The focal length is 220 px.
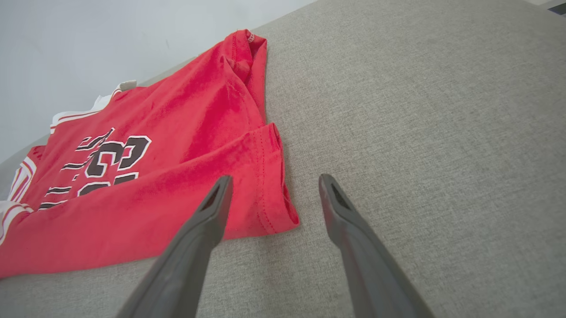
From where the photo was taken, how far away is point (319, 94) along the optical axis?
19.0cm

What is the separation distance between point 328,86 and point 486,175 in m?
0.131

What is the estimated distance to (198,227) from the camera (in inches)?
3.11

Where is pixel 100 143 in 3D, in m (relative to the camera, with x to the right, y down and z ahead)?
(-0.236, -0.041, 0.270)

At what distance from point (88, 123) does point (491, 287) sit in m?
0.470

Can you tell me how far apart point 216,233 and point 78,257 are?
190mm

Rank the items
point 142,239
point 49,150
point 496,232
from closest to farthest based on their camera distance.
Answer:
point 496,232 → point 142,239 → point 49,150

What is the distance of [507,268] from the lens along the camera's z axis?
10.0 cm

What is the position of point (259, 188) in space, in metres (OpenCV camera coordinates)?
(-0.018, 0.009, 0.152)

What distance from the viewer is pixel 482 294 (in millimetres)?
100

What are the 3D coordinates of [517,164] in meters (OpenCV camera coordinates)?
(0.132, -0.006, 0.118)

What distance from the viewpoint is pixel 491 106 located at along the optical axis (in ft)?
0.456

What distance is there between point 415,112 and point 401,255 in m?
0.101

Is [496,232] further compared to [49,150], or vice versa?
[49,150]

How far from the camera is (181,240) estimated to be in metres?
0.073

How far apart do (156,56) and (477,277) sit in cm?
66.3

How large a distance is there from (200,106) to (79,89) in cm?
55.3

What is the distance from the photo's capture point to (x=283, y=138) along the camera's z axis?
175mm

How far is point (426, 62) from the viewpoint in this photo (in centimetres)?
17.6

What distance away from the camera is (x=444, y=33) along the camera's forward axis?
0.190 meters

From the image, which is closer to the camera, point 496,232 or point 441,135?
point 496,232

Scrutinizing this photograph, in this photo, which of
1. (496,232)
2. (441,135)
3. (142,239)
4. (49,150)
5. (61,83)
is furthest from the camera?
(61,83)

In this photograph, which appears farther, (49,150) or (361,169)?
(49,150)
